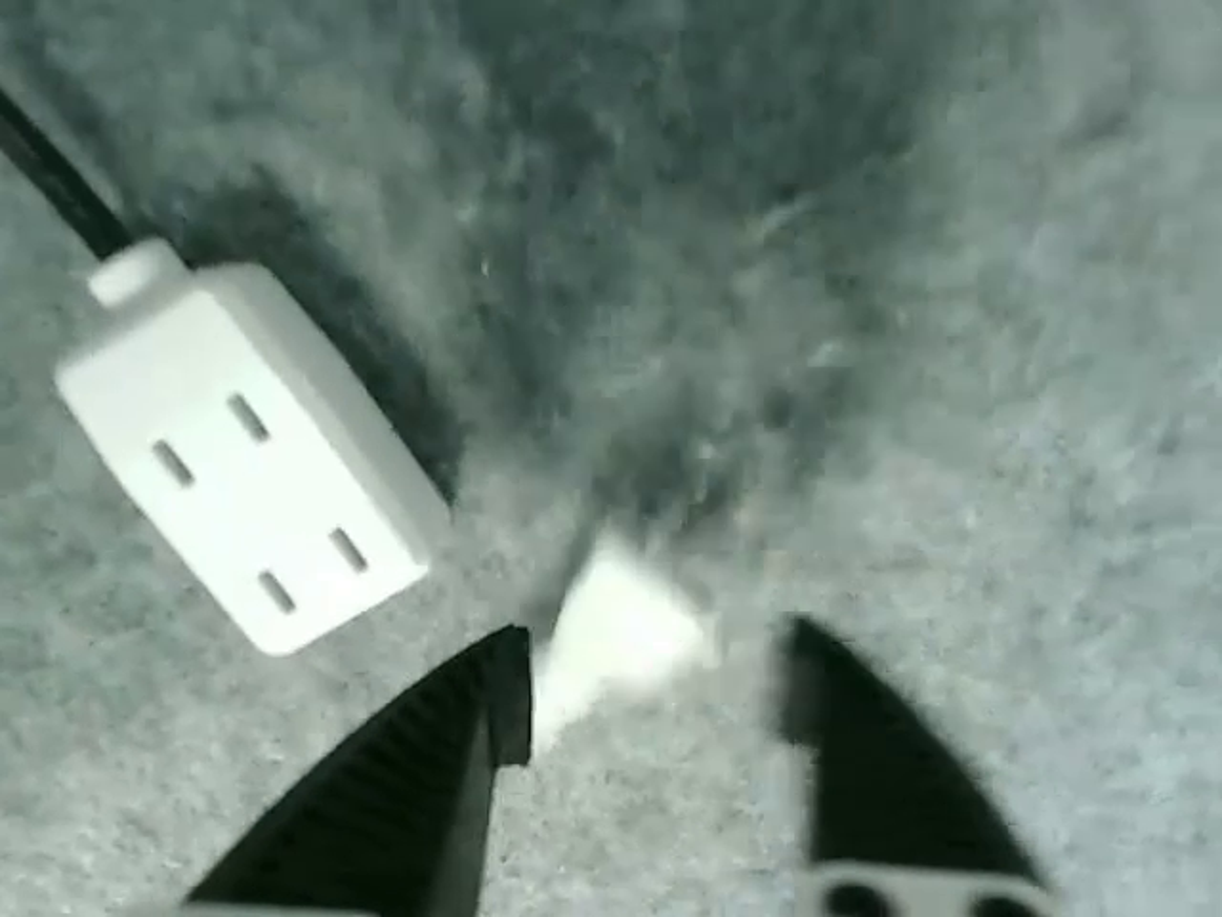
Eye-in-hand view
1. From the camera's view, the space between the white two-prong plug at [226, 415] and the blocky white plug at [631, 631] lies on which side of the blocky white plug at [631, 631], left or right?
left
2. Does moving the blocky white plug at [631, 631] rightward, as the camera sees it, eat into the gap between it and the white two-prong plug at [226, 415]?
no
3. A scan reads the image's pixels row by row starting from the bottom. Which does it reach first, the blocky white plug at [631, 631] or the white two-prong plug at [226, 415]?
the blocky white plug
